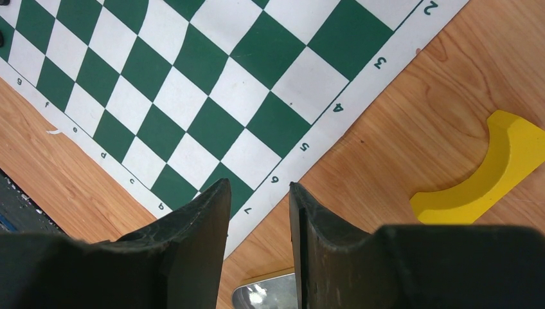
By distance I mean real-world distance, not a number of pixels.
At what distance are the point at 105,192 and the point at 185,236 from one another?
249 millimetres

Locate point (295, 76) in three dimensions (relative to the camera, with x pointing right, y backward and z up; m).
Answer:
(0.017, -0.186, 0.051)

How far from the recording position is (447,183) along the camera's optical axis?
0.178 meters

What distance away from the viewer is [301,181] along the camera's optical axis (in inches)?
8.22

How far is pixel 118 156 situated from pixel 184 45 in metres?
0.125

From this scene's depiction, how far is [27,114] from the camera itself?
0.910 feet

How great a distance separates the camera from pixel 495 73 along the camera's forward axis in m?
0.154

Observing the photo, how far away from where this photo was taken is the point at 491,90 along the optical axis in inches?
6.15

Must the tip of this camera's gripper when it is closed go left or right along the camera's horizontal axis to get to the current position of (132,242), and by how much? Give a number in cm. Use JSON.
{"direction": "left", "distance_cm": 2.8}

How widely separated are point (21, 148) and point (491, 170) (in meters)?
0.420

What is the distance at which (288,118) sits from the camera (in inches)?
7.70

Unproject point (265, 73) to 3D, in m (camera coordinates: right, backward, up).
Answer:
(-0.003, -0.191, 0.055)

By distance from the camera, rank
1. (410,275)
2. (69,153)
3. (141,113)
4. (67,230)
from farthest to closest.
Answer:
(67,230) → (69,153) → (141,113) → (410,275)

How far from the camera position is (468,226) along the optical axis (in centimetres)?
3.4

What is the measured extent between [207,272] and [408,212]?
0.501ft

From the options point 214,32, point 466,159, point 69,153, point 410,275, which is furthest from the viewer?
point 69,153

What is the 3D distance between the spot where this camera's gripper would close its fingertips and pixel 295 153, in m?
0.061

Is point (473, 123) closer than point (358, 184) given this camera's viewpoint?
Yes

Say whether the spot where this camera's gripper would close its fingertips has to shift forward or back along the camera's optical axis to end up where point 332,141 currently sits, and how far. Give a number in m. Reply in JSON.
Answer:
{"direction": "forward", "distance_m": 0.040}

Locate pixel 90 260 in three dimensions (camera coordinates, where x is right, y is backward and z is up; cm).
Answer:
(-2.6, -4.0, -1.6)

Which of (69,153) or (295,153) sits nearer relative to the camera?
(295,153)

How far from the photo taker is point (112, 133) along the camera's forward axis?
9.83 inches

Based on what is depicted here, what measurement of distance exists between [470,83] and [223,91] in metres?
0.158

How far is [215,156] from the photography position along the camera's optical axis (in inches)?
8.79

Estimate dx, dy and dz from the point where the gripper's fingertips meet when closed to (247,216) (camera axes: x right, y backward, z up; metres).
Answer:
(-0.013, -0.082, -0.035)

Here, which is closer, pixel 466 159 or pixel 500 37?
pixel 500 37

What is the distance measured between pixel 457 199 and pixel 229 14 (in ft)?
0.612
